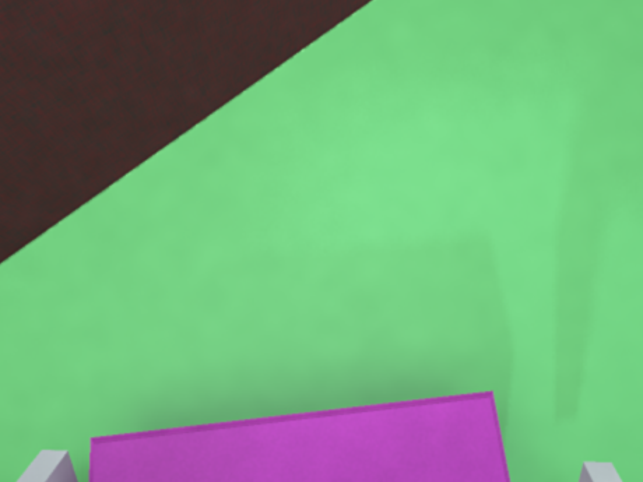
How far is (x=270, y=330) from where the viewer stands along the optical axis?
134 millimetres

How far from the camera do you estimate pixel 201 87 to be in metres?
0.635

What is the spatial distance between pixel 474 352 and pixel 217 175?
89mm

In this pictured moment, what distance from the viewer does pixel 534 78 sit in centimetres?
16.3

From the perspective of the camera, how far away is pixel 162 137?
65.1 centimetres

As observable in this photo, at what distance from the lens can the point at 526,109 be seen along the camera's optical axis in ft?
0.520

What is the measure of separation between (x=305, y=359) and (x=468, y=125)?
0.088 m

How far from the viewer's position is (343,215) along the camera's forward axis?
0.146 m

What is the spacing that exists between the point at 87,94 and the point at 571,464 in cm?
54.1

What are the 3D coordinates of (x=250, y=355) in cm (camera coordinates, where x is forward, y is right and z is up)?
(13.2, -1.8, -3.0)

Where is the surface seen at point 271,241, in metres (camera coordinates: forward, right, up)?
(0.144, -0.014, 0.000)

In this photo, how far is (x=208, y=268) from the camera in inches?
5.55

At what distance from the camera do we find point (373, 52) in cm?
16.7

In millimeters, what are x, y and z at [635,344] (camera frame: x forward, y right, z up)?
(131, 86, -28)

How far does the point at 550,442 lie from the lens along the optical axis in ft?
0.402
